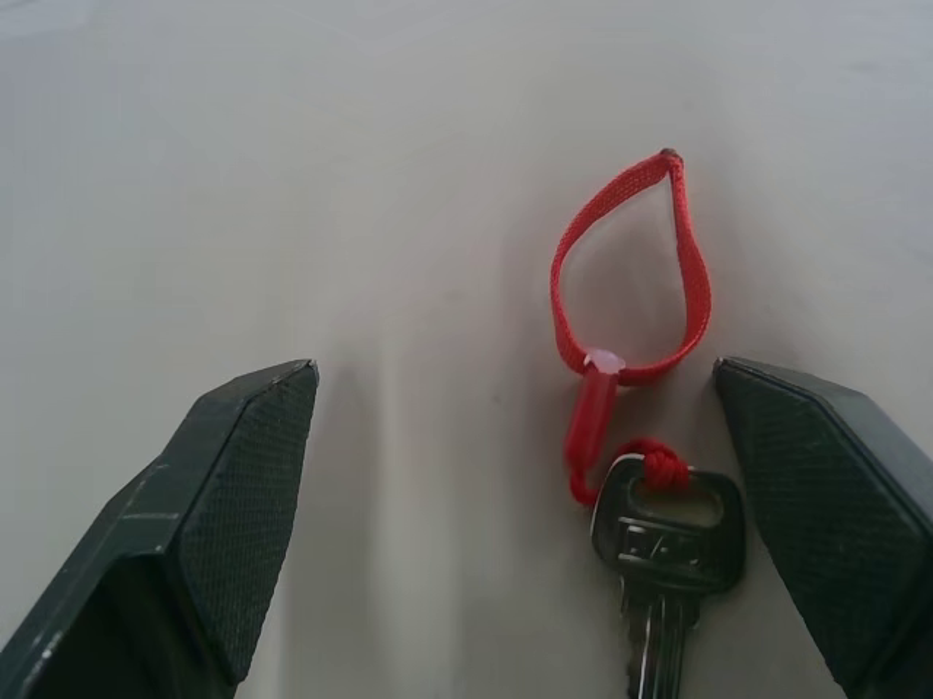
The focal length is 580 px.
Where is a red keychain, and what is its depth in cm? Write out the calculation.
Pixel: (604, 372)
Edges: (555, 333), (708, 319)
Size in the image = sqrt((708 - 555)^2 + (333 - 319)^2) = 154 px
True size: about 2.7 cm
Distance from the camera = focal length * true size / size in the image = 580 * 2.7 / 154 = 10.2 cm
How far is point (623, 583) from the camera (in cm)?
9.0
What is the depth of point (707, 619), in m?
0.088
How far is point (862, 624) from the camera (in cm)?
6.3
